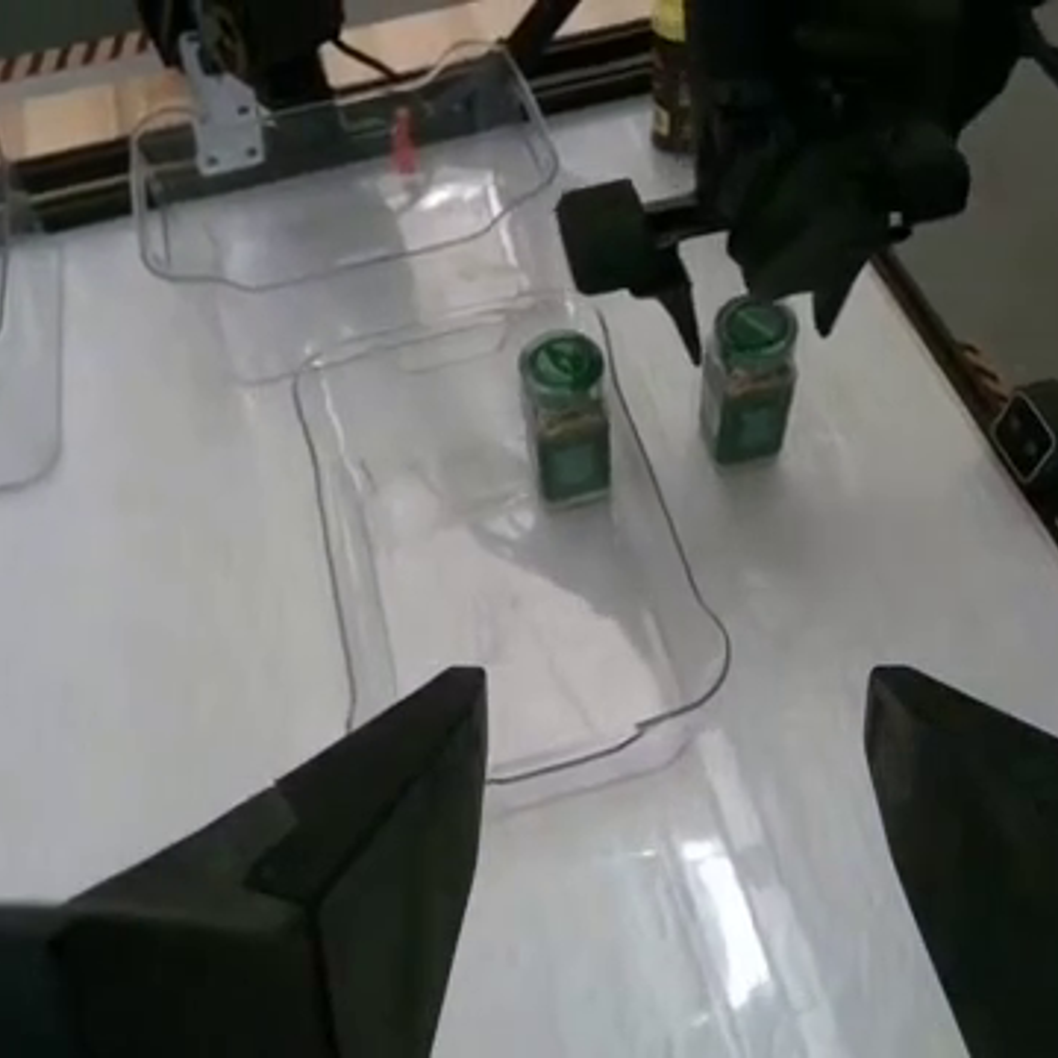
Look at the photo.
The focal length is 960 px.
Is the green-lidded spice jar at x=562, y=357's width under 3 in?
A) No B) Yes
B) Yes

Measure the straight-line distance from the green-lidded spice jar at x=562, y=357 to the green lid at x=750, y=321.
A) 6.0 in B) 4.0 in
B) 4.0 in

